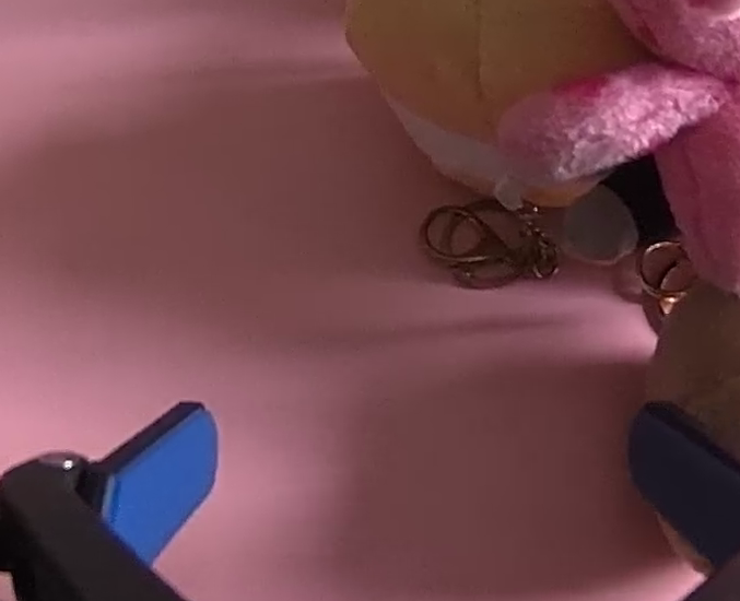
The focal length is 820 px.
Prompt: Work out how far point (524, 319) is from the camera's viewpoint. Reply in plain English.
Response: Measured from the camera, point (524, 319) is 23.2 cm away.

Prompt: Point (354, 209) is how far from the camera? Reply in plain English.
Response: Looking through the camera, point (354, 209) is about 25.0 cm away.

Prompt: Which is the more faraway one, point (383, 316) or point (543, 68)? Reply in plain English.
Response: As for point (383, 316) and point (543, 68), the farther away is point (383, 316).

